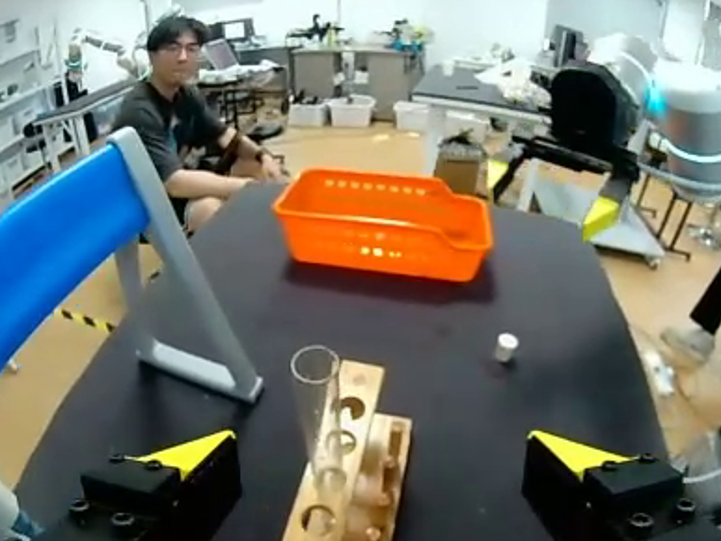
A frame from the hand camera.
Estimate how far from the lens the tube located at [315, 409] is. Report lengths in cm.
17.7 cm
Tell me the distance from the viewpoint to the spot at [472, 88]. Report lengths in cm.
180.1 cm
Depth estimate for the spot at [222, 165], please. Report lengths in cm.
144.6 cm
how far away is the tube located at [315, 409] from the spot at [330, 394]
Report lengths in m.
0.012 m
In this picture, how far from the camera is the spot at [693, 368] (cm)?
129.3 cm
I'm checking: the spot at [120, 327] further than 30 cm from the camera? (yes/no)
yes
